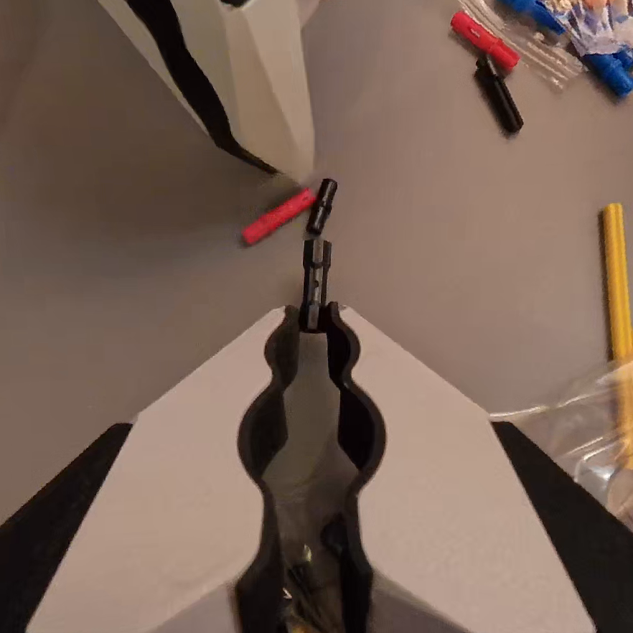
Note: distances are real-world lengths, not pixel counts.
Query: What's the length of the vector from pixel (442, 239) to pixel (349, 69)? Answer in a sentence.
Result: It comes to 6.2 centimeters.
Query: What's the length of the vector from pixel (250, 583) to pixel (101, 245)? Answer in a sentence.
Result: It comes to 14.1 centimeters.
Query: What's the length of the vector from pixel (319, 94) to pixel (377, 241)? Answer in a sentence.
Result: It comes to 5.1 centimeters.
Query: i need the depth for pixel (377, 241)
Tell me briefly.
Result: 17.2 centimeters from the camera.
Query: the depth at pixel (101, 245)? Answer in a sentence.
Result: I'd say 18.3 centimeters.
Query: Which has the lower depth value, pixel (442, 239) or pixel (45, 569)? Tell me briefly.
Result: Pixel (45, 569).
